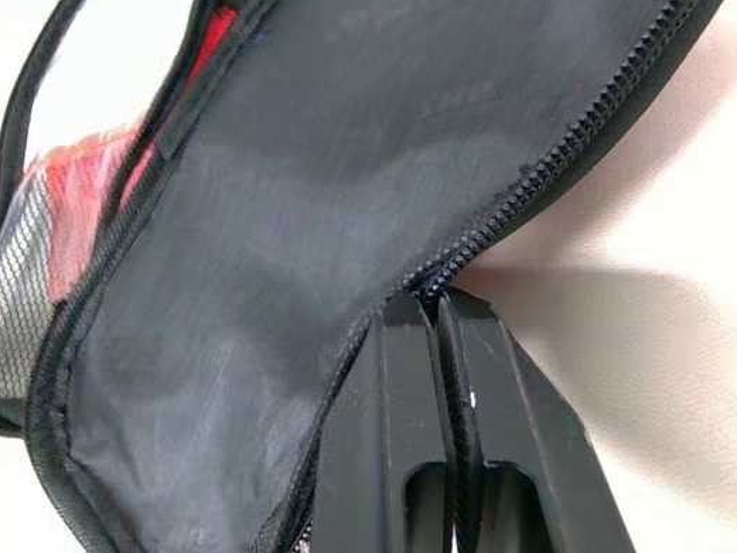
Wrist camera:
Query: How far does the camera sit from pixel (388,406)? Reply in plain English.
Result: About 6.6 centimetres from the camera.
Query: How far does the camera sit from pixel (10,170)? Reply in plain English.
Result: About 24.1 centimetres from the camera.
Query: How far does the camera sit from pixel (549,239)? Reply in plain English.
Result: About 10.9 centimetres from the camera.
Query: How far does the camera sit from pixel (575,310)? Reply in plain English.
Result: About 10.4 centimetres from the camera.
